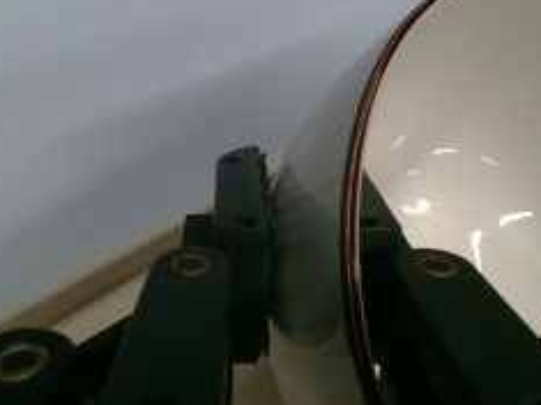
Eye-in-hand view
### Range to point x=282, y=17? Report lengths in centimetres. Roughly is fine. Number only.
18

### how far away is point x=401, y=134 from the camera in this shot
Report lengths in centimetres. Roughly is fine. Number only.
15

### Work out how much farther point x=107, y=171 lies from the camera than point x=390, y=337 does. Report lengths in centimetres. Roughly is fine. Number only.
6

